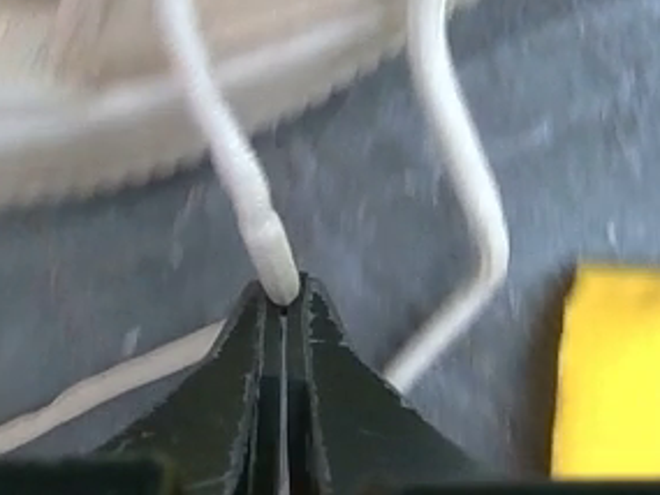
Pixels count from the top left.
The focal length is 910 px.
Prompt: Who's closer to the camera, pixel <230, 285> or pixel <121, 95>?
Response: pixel <121, 95>

Prompt: Please estimate how far pixel <605, 440> lies from pixel <230, 285>. (in mm) A rough figure will do.
Response: 74

Prompt: depth from camera for pixel <54, 352>
(in mm) A rough figure will do.
Response: 186

Prompt: depth from camera for pixel <10, 410>
(in mm) A rough figure will do.
Response: 189

Prompt: I want the one farther from the camera, pixel <605, 440> or pixel <170, 412>.
Response: pixel <605, 440>

Prompt: how far away is pixel <462, 433> from the camera in this shot
(in mm) A rough figure will do.
Response: 176

Prompt: Any idea how far pixel <170, 412> is from pixel <462, 433> in mm? A rough figure will do.
Response: 95

